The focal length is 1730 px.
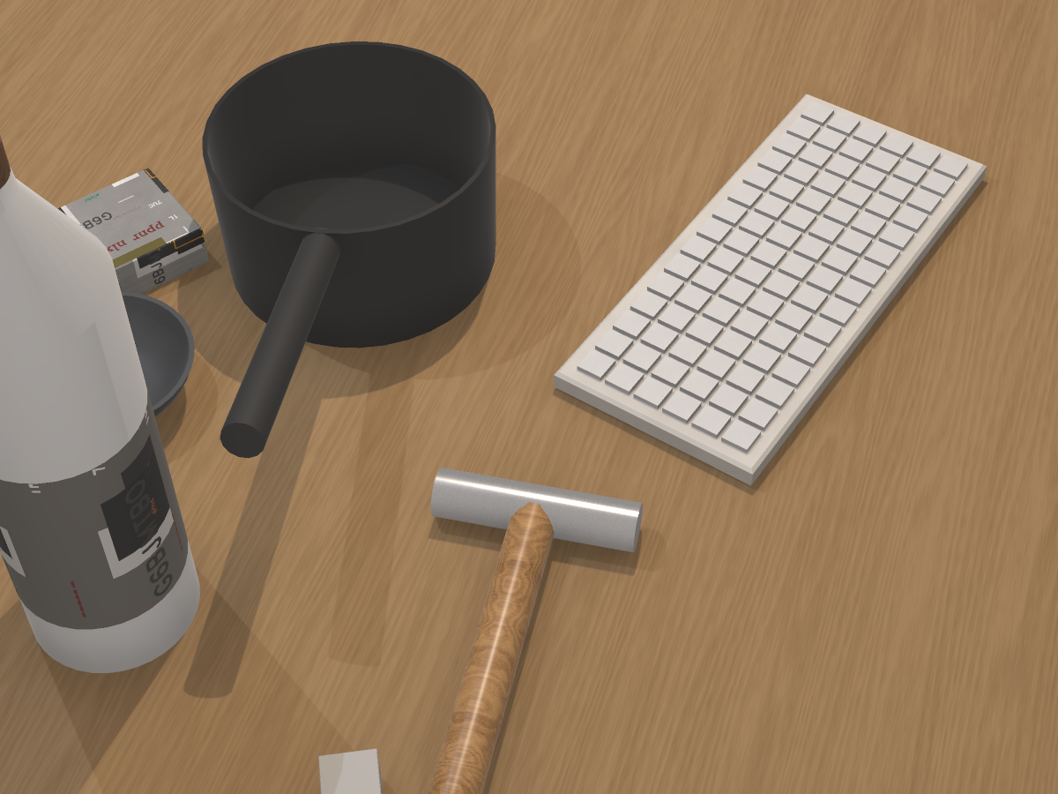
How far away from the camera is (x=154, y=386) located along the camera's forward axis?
3.271 ft

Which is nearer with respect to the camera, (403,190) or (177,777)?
(177,777)

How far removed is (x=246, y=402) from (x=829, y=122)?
47.7 centimetres

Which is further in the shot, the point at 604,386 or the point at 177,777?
the point at 604,386

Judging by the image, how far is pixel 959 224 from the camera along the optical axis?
1084 millimetres

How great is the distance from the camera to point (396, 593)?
2.972 ft

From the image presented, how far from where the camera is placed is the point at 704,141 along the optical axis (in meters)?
1.138

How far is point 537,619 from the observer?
35.19 inches

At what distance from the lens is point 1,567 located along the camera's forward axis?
91.9cm

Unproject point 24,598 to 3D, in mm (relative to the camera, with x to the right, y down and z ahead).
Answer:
(-247, 99, 847)

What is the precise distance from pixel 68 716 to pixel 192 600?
84mm

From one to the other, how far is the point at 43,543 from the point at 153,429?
0.236 ft

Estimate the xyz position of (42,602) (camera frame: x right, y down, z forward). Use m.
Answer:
(-0.235, 0.099, 0.835)

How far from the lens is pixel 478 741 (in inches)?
32.31

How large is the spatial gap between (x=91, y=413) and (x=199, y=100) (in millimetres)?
479

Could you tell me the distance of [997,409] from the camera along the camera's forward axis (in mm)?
984

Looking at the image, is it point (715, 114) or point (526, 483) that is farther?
point (715, 114)
